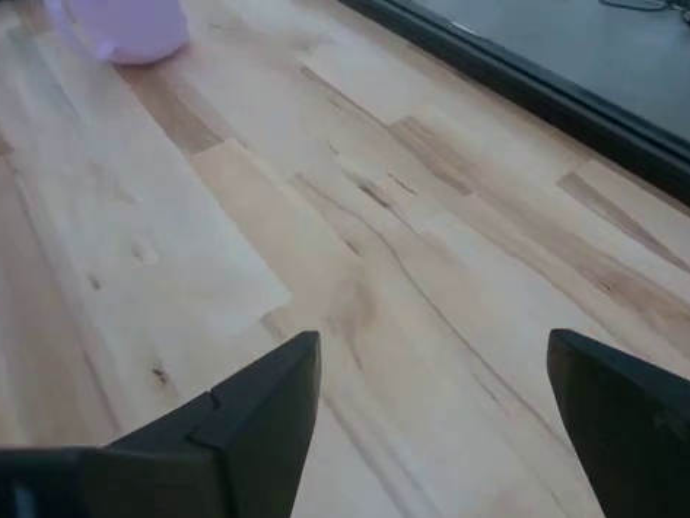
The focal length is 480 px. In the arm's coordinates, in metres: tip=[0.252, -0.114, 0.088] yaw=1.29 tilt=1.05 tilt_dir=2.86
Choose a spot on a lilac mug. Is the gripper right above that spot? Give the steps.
Lilac mug: at (133, 28)
Spot straight below the gripper: (412, 479)
Offset right in the picture ≈ -0.217 m
Offset up in the picture ≈ 0.327 m
Picture right, in the arm's axes = (cos(yaw), sin(yaw)) = (cos(1.29), sin(1.29)) = (0.277, 0.961)
Picture up, in the arm's axes = (-sin(yaw), cos(yaw)) = (-0.961, 0.277)
Move = offset right × picture right + offset up × picture up = -0.217 × (0.277, 0.961) + 0.327 × (-0.961, 0.277) = (-0.374, -0.118) m
Target = tip + move = (0.252, -0.114) + (-0.374, -0.118) = (-0.122, -0.232) m
Distance to move = √((-0.374)² + (-0.118)²) = 0.392 m
Lined up (within 0.02 m)? 0.392 ≥ 0.02, so no
